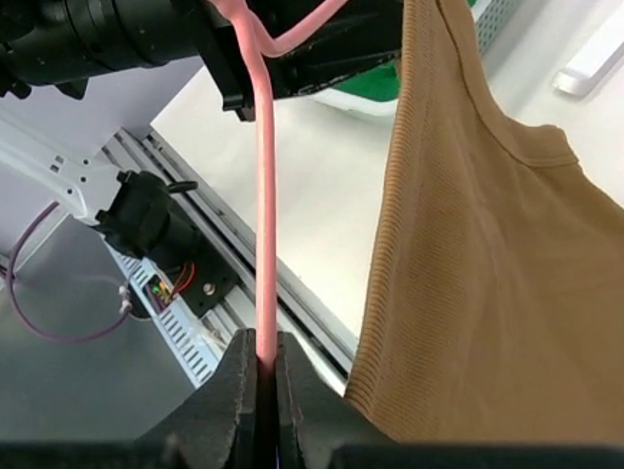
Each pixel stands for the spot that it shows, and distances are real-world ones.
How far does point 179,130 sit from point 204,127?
50mm

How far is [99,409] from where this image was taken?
66.5cm

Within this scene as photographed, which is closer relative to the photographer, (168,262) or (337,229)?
(337,229)

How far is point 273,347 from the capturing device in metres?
0.120

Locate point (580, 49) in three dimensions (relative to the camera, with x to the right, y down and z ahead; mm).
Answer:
(258, -178, 567)

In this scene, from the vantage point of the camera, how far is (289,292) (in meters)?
0.618

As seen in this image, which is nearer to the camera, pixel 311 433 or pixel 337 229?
pixel 311 433

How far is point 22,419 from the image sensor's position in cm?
71.8

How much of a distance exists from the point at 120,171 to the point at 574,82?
18.12 inches

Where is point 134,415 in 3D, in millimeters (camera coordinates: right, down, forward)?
(-208, 212, 637)

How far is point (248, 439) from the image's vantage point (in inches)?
3.03

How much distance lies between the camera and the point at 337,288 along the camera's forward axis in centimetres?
59.1

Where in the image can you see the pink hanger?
(266, 197)

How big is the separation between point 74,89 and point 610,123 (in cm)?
47.2

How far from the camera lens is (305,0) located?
8.69 inches

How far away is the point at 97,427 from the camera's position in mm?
654

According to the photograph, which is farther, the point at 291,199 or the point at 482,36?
the point at 291,199

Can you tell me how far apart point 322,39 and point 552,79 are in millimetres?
427
